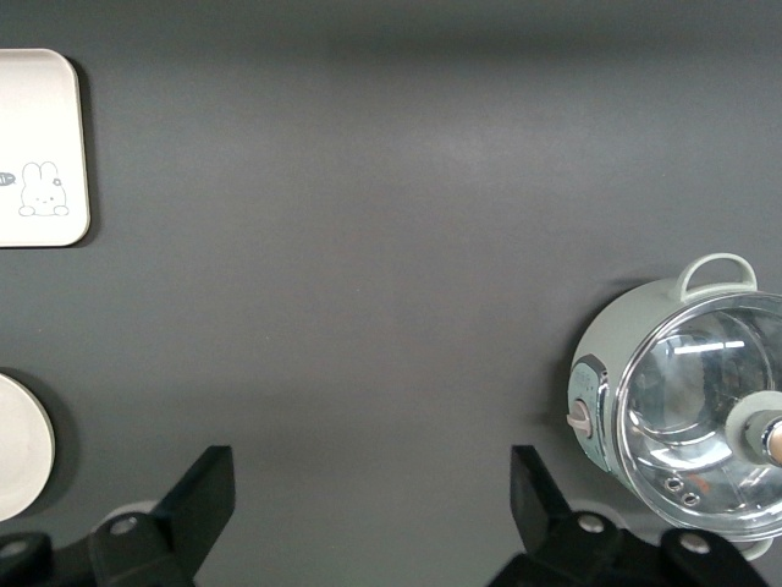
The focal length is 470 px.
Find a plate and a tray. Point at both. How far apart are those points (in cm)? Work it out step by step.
Plate: pixel (15, 446), depth ~ 59.3 cm
Tray: pixel (37, 147), depth ~ 55.4 cm
Gap in the image plane ~ 37.1 cm
Depth gap = 59.3 - 55.4 = 3.9 cm
Total distance = sqrt(gap in the image plane**2 + depth gap**2) = sqrt(37.1**2 + 3.9**2) = 37.3 cm
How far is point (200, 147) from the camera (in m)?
0.554
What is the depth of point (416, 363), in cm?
57.9
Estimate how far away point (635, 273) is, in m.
0.563
